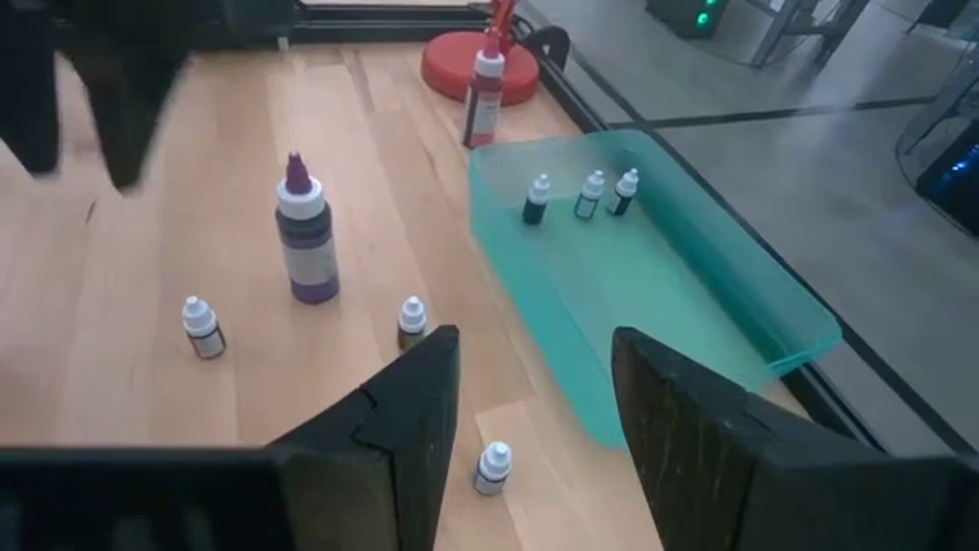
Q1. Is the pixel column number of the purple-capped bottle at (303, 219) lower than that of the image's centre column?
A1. yes

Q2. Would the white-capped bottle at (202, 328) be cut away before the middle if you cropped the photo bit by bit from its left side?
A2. yes

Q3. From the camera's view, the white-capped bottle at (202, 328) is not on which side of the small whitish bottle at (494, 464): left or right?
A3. right

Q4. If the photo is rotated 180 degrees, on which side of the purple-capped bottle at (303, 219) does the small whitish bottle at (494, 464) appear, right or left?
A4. left

